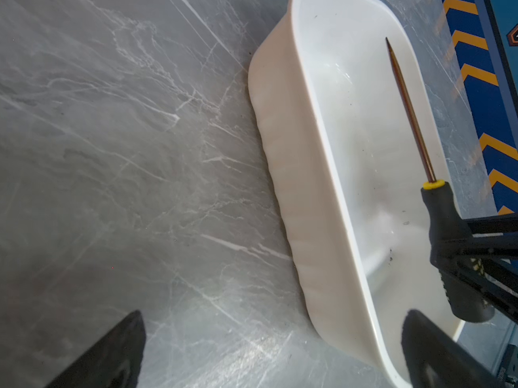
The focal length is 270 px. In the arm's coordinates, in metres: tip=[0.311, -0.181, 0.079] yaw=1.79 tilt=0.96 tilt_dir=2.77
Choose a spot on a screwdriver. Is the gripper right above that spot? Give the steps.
Screwdriver: pixel (450, 227)
Spot straight below the gripper: (197, 304)
Offset right in the picture ≈ 0.142 m
Offset up in the picture ≈ 0.040 m
Picture right, in the arm's axes = (cos(yaw), sin(yaw)) = (cos(1.79), sin(1.79)) = (-0.217, 0.976)
Picture up, in the arm's axes = (-sin(yaw), cos(yaw)) = (-0.976, -0.217)
Move = offset right * picture right + offset up * picture up = 0.142 * (-0.217, 0.976) + 0.040 * (-0.976, -0.217) = (-0.070, 0.130) m
New position = tip + move = (0.311, -0.181) + (-0.070, 0.130) = (0.241, -0.051) m
Distance to move = sqrt((-0.070)^2 + 0.130^2) = 0.148 m
Lined up (within 0.02 m)? 0.148 >= 0.02, so no
